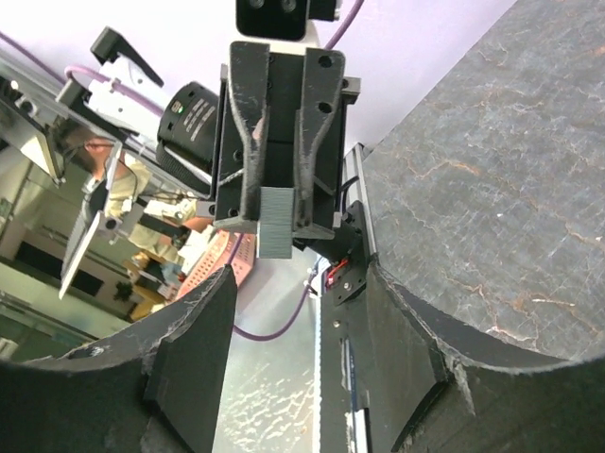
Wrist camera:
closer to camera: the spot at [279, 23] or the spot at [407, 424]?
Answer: the spot at [407, 424]
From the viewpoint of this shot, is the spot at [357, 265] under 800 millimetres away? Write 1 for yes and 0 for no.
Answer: 1
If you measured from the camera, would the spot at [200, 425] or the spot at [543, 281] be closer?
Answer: the spot at [200, 425]
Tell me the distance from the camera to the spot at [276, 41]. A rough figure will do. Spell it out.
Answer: two hundred forty-six millimetres
